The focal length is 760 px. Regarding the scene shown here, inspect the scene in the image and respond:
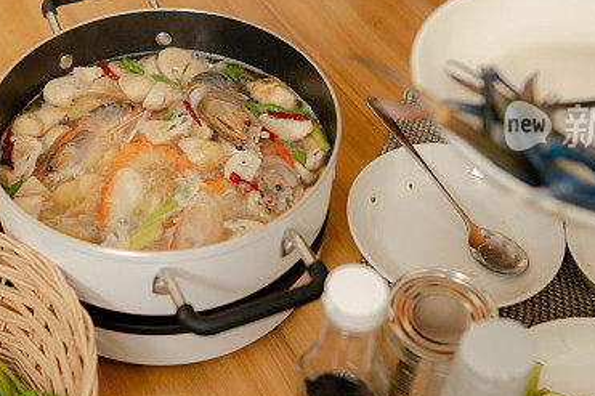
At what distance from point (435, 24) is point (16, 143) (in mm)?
523

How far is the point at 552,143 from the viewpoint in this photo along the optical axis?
576 mm

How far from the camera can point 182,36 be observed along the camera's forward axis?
99cm

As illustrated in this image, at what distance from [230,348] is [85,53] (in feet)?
1.41

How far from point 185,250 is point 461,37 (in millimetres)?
304

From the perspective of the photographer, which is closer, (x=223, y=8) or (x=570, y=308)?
(x=570, y=308)

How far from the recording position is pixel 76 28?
929 mm

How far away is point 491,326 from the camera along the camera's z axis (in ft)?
2.06

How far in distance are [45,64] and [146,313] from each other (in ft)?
1.22

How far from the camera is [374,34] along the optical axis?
127 centimetres

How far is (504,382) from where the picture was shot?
1.98 feet

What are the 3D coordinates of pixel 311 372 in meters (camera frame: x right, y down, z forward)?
(0.01, 0.15, 0.68)

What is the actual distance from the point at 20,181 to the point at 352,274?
452 mm

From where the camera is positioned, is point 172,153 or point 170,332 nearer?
point 170,332

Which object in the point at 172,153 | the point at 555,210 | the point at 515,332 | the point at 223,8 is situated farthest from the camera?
the point at 223,8

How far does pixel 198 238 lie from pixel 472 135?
338 millimetres

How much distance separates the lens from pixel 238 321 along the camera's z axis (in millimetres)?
692

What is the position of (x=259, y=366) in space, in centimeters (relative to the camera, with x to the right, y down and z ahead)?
(-5, 19, 87)

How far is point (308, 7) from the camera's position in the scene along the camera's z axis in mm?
1313

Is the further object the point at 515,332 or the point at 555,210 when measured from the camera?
the point at 515,332

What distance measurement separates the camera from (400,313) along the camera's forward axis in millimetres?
727

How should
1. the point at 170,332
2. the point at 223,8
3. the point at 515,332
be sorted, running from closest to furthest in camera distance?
the point at 515,332 → the point at 170,332 → the point at 223,8

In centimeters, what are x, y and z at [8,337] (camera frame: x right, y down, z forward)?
(-29, 14, 76)
